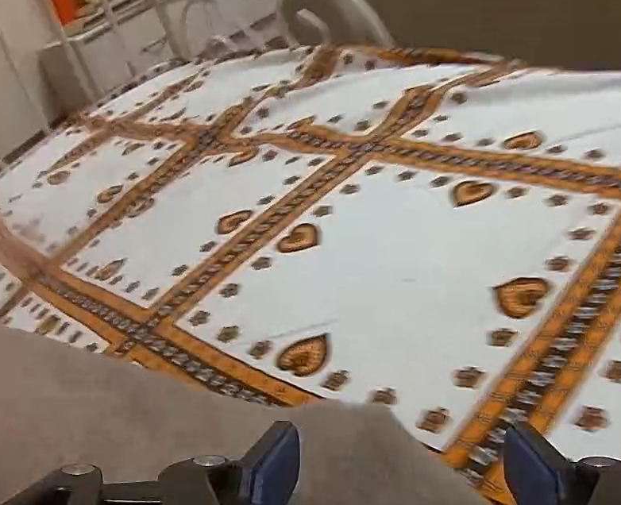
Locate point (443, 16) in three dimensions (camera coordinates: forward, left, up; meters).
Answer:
(1.038, -0.237, 0.450)

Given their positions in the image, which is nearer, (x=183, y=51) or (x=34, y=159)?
(x=34, y=159)

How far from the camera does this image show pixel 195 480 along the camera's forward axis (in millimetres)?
87

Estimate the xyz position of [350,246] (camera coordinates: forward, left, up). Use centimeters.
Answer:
(31.0, -2.1, 0.3)

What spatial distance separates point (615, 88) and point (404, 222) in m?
0.188

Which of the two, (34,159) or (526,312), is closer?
(526,312)

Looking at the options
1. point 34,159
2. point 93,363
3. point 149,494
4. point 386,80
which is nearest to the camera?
point 149,494

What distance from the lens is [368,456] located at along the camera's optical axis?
174mm

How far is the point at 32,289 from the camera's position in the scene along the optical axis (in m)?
0.425

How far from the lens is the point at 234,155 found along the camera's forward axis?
46.2 centimetres

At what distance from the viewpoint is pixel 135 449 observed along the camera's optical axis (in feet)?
0.735

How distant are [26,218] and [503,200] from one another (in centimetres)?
45.8

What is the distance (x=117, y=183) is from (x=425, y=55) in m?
0.304

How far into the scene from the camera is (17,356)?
295mm

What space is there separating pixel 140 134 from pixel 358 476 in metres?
0.510

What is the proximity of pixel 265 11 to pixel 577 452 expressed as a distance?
7.396 feet

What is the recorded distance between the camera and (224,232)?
37.0cm

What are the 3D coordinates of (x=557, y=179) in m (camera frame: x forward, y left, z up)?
(0.297, -0.131, 0.041)

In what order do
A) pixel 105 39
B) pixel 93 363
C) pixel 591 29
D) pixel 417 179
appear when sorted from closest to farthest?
pixel 93 363 < pixel 417 179 < pixel 591 29 < pixel 105 39

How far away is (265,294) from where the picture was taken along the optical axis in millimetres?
303

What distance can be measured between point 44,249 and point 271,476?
442mm

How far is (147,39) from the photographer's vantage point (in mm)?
1906

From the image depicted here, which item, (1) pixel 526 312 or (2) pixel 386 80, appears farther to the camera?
(2) pixel 386 80
